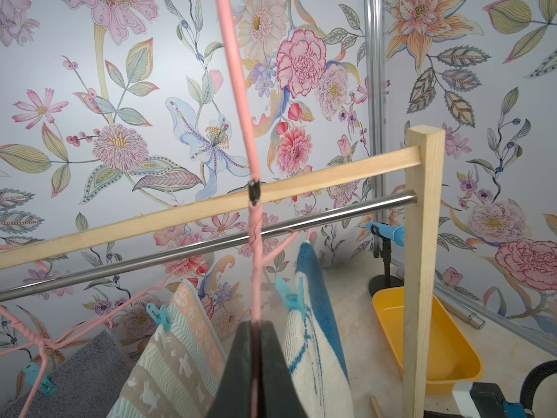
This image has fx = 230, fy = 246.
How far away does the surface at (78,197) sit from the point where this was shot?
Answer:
The surface at (78,197) lies at roughly 45.1 cm from the camera.
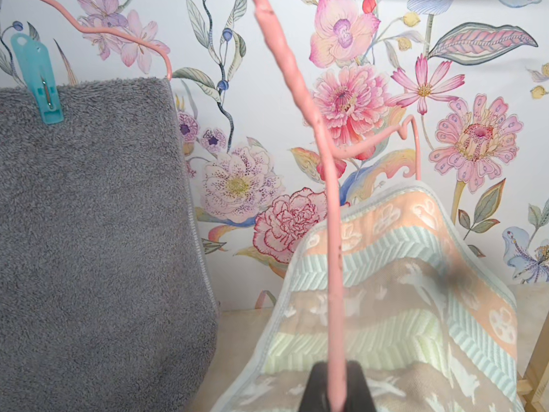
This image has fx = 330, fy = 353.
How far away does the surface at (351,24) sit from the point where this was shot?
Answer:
The surface at (351,24) lies at roughly 40.7 cm from the camera.
